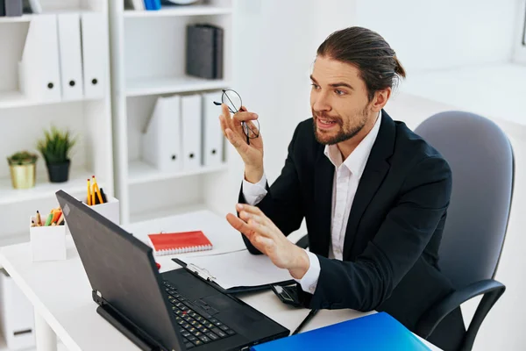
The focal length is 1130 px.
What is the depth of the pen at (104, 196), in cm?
306.1
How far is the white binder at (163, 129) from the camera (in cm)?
421.3
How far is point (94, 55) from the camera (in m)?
3.931
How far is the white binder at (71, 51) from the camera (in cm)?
389.1
